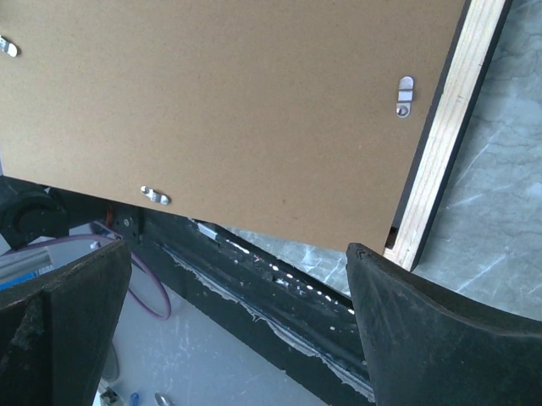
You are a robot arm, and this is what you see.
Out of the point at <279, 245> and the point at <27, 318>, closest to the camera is the point at <27, 318>.
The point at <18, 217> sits 40.8 cm from the camera.
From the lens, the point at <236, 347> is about 42.8 cm away.
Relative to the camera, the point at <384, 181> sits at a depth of 23.9 cm.
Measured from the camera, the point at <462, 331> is 6.8 cm away.
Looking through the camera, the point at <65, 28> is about 23.3 cm away.
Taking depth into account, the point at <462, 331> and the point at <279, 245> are 28.0 cm apart.
